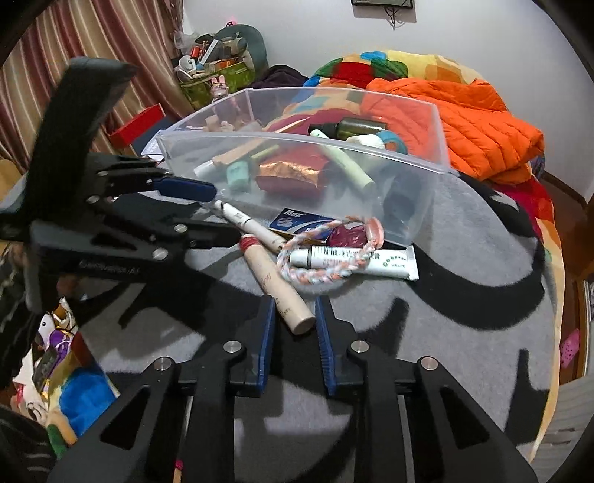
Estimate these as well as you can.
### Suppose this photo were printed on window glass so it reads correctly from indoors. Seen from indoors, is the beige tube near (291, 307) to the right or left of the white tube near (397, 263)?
left

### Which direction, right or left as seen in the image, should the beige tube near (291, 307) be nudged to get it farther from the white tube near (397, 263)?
left

